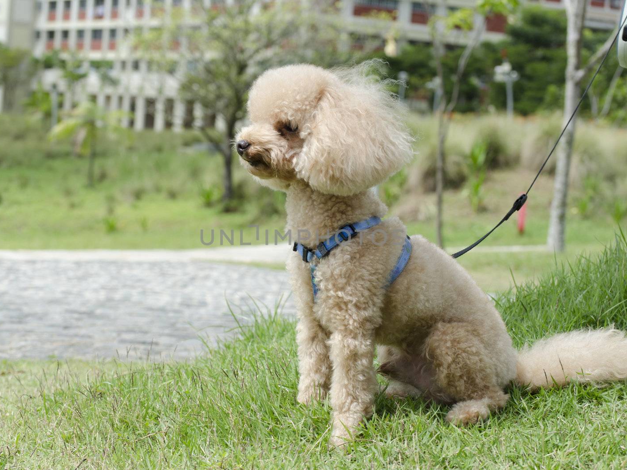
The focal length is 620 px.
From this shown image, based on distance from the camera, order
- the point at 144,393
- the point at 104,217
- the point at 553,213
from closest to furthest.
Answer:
the point at 144,393, the point at 553,213, the point at 104,217

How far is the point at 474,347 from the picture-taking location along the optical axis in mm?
2645

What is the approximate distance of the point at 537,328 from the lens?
11.8ft

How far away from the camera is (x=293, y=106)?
2671 millimetres

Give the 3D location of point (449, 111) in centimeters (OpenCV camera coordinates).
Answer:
(195, -177, 895)

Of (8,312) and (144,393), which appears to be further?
(8,312)

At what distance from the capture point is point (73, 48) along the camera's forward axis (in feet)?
138

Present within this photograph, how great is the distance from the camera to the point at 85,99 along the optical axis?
42408 mm

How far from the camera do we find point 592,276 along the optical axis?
152 inches

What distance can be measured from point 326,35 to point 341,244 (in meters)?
14.9

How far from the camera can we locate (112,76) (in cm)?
4170

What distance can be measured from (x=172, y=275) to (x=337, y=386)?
649 centimetres

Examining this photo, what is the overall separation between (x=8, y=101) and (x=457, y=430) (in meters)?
51.9

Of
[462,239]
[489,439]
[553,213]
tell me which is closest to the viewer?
[489,439]

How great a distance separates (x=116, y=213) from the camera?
17.1 metres

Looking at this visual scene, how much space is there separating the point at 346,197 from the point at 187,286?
5490 mm

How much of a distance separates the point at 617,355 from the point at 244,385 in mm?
1736

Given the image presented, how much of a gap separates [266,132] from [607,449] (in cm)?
186

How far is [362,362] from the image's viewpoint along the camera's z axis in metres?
2.61

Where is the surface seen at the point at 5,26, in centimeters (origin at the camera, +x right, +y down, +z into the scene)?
(-2391, -1615, 4780)

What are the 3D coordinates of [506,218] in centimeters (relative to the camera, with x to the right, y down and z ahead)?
(95, -8, 308)

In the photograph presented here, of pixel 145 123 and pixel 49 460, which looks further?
pixel 145 123

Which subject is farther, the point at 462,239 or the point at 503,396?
the point at 462,239
